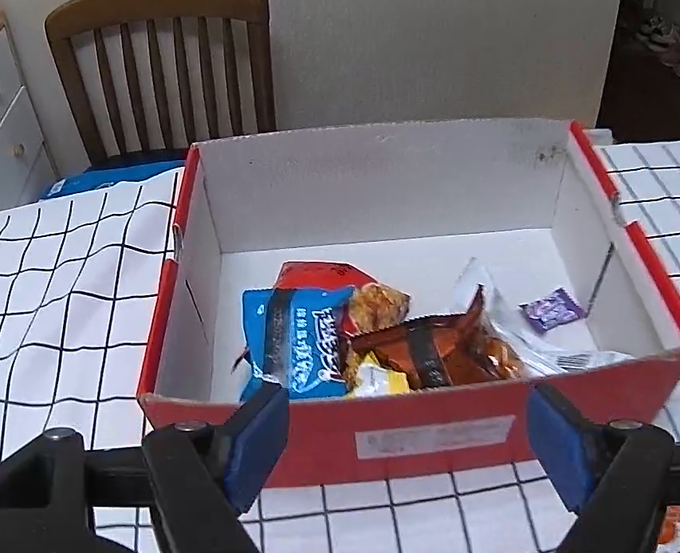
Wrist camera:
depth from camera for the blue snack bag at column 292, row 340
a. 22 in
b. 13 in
b
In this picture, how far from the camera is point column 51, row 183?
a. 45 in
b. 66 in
a
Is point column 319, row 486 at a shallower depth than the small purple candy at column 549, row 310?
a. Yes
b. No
a
